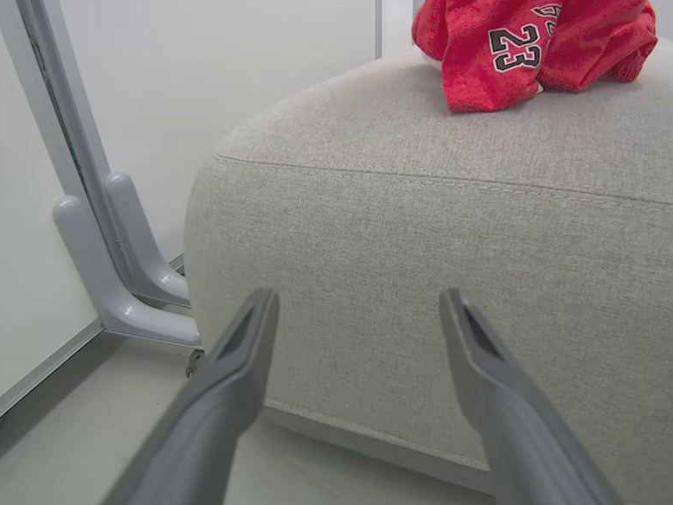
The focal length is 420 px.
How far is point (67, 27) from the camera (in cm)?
45.2
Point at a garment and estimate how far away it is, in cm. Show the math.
Position in the image: (522, 30)
Opposite edges: (414, 41), (656, 41)
Size in pixels = 656 - 414 = 242 px
Real size ≈ 17.3 cm
Depth = focal length × real size / size in pixels = 420 × 17.3 / 242 = 30.0 cm
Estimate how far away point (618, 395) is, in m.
0.249
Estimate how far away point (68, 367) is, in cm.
58.4
